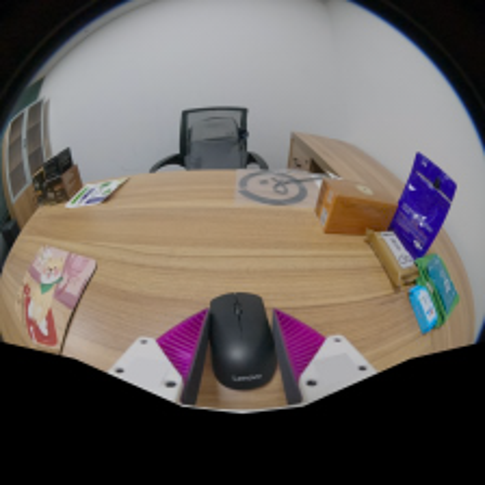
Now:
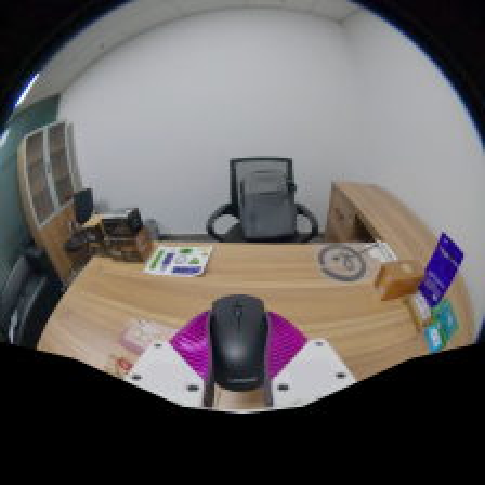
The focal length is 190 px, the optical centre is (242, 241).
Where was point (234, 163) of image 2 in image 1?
[186, 114]
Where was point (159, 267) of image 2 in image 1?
[78, 201]
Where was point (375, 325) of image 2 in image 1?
[311, 264]
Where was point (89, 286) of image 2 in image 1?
[29, 230]
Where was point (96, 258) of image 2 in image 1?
[40, 208]
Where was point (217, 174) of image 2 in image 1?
[174, 129]
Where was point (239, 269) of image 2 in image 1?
[142, 192]
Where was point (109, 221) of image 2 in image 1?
[47, 164]
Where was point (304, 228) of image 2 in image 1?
hidden
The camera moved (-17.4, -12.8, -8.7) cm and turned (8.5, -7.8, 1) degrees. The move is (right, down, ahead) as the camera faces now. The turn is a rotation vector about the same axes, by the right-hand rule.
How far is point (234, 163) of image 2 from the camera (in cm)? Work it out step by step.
Same point in image 1: (186, 114)
Lens distortion: too large to triangulate
Estimated depth ~ 118.9 cm
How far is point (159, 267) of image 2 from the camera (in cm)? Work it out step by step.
Same point in image 1: (78, 201)
Lens distortion: too large to triangulate
Estimated depth ~ 54.3 cm
